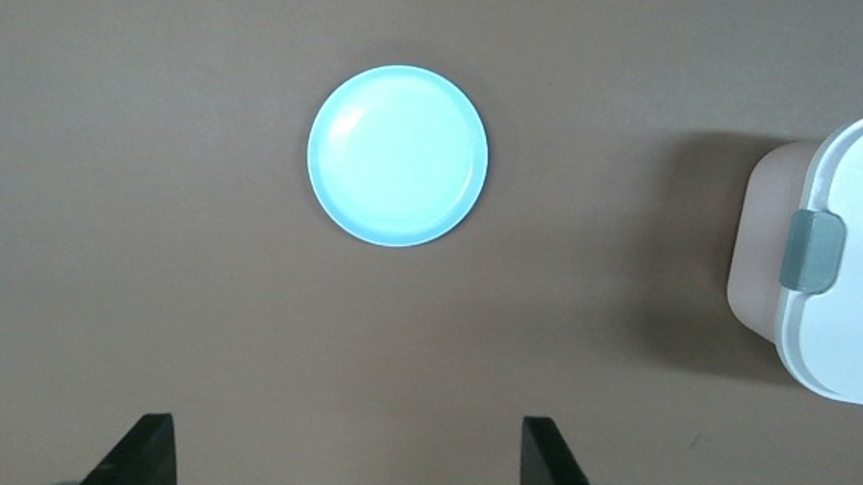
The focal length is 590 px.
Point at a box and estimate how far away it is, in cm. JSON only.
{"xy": [824, 282], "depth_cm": 46.5}
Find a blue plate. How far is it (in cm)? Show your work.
Pixel: (400, 155)
Edges: (307, 156), (488, 156)
Apparent size = 488 − 307 = 181 px
Physical size ≈ 18.7 cm
Distance = focal length × physical size / apparent size = 590 × 18.7 / 181 = 61.0 cm
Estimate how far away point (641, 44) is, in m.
0.60
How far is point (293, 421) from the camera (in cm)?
66.4
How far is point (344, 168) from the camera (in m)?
0.62
